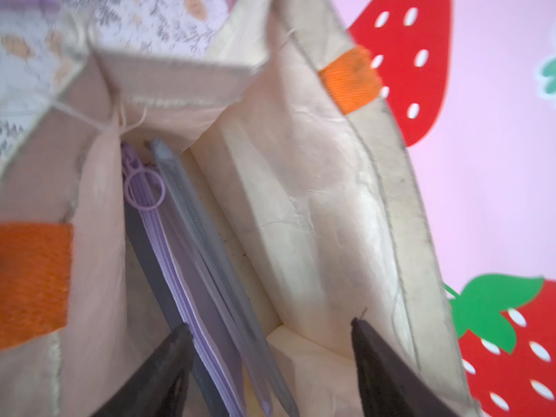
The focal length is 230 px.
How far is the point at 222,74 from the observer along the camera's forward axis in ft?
0.313

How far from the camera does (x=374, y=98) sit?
0.569ft

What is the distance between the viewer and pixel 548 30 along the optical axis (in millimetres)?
195

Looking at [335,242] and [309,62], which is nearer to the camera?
[309,62]

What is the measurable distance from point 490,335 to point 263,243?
0.884 ft

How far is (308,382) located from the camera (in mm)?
212

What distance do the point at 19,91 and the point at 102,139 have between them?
236 mm

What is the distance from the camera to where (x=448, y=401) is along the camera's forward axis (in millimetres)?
168

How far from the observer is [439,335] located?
18.4 cm

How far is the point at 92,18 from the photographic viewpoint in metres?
0.268

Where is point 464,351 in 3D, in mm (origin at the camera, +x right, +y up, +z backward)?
(217, -156, -282)

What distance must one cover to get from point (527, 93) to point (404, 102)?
3.97 inches

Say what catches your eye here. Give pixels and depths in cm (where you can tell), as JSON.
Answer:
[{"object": "pencil pouch", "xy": [172, 260]}, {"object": "canvas bag", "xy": [321, 181], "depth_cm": 24.2}, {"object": "grey pouch", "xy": [201, 224]}]

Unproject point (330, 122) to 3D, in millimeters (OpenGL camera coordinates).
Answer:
(43, 66, -192)

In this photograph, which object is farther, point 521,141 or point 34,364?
point 521,141

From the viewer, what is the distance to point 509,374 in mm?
256

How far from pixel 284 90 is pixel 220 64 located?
9.9 cm
